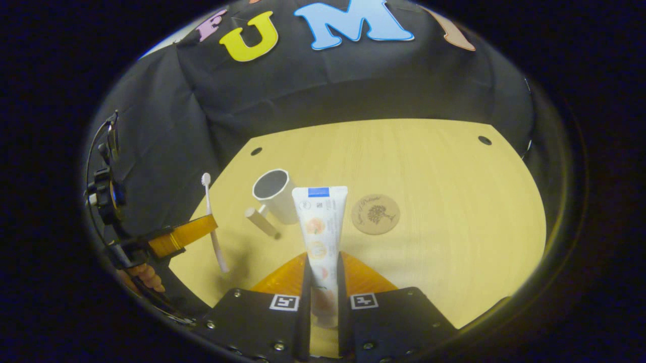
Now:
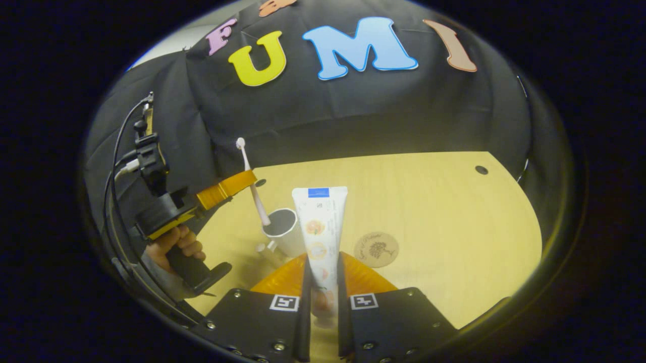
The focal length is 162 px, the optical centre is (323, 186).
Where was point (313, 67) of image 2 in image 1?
[306, 39]
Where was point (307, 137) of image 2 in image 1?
[303, 104]
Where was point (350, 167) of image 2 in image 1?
[347, 133]
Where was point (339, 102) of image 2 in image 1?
[334, 68]
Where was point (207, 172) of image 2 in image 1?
[203, 146]
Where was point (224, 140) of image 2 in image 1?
[219, 116]
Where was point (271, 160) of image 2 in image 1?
[267, 128]
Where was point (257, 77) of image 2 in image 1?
[249, 53]
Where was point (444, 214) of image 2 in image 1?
[446, 180]
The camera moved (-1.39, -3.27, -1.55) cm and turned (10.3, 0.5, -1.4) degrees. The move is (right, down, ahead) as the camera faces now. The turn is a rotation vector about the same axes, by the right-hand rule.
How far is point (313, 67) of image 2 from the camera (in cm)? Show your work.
In image 1: (306, 39)
Lens distortion: too large to triangulate
Estimated depth ≈ 44.7 cm
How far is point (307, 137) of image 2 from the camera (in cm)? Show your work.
In image 1: (303, 104)
Lens distortion: too large to triangulate
Estimated depth ≈ 65.0 cm
